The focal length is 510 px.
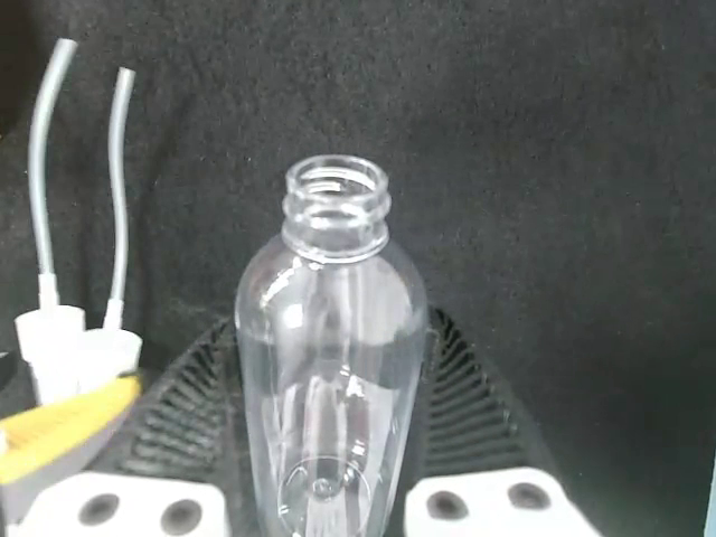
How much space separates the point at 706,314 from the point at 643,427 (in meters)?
0.05

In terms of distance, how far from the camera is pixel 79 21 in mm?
197

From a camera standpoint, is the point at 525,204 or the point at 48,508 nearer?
the point at 48,508

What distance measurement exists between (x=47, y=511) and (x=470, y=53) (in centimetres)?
18.5

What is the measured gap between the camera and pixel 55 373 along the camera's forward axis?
0.20 m

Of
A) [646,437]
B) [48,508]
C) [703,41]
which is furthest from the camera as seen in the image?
[646,437]

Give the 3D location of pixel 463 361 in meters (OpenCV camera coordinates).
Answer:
(0.024, 0.021, 0.108)

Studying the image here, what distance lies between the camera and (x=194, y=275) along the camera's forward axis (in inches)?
8.29

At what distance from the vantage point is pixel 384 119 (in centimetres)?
19.5

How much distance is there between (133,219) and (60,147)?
4.0cm

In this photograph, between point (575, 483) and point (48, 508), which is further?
point (575, 483)

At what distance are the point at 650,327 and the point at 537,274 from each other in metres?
0.05

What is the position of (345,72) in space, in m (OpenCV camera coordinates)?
(-0.003, -0.073, 0.193)

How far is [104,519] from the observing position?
0.07 metres

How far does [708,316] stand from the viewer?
0.20 m

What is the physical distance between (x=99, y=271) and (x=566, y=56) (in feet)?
0.66

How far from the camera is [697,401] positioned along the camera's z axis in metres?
0.21

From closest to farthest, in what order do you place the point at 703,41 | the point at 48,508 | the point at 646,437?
the point at 48,508 → the point at 703,41 → the point at 646,437

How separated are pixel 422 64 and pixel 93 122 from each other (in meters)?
0.13

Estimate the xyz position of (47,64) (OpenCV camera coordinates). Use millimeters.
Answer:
(-120, -79, 201)

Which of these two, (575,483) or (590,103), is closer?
(590,103)

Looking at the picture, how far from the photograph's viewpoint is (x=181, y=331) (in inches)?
8.48

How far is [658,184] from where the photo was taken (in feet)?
0.63
